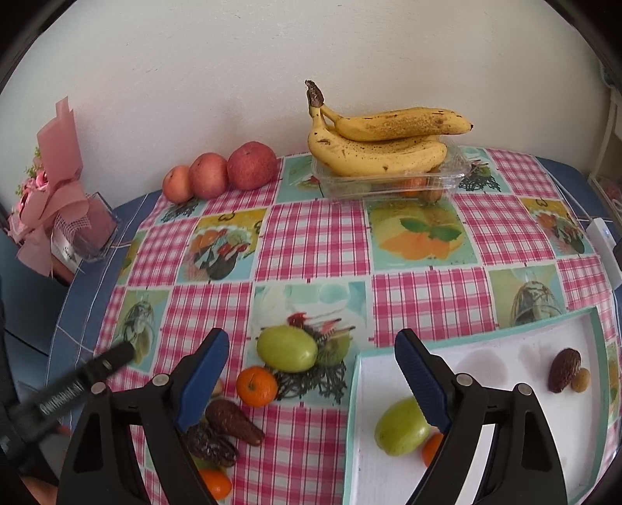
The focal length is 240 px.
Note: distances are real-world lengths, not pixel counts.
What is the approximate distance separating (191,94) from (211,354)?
0.42 m

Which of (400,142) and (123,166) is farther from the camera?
(123,166)

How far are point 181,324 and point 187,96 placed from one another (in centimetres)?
37.1

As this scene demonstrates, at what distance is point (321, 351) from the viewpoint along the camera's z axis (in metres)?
0.20

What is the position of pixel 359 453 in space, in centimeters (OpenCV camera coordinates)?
(4.0, 14.8, 14.4)

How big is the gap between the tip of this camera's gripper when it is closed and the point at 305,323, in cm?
9.2

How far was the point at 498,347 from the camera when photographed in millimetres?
159

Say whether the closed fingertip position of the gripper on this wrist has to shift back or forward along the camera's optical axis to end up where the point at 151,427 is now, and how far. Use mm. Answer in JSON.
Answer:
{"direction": "back", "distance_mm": 84}

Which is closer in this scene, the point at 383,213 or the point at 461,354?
the point at 461,354

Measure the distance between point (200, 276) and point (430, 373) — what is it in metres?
0.27

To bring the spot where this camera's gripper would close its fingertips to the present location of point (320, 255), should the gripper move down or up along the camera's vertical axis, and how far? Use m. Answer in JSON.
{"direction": "up", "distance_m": 0.049}

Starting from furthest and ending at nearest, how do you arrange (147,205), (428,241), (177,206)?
(147,205), (177,206), (428,241)

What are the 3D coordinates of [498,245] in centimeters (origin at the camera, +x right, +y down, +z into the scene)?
(21.2, -2.4, 20.5)

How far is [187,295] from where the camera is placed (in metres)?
0.27

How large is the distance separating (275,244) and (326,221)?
2.63 inches

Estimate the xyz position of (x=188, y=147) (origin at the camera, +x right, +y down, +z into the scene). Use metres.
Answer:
(-0.235, -0.233, 0.376)

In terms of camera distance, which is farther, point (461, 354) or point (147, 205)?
point (147, 205)

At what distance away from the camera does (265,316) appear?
0.23 m

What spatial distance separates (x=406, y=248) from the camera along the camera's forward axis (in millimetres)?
232

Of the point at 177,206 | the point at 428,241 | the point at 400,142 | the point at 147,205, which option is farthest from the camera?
the point at 147,205

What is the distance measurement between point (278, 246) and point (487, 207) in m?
0.27

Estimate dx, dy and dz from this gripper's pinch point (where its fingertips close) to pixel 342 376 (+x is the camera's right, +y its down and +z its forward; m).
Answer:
(0.027, 0.057, 0.058)

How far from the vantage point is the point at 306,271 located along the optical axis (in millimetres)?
245

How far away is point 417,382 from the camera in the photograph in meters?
0.08

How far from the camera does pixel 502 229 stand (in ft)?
0.70

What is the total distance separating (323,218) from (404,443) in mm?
246

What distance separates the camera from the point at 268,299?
0.24 metres
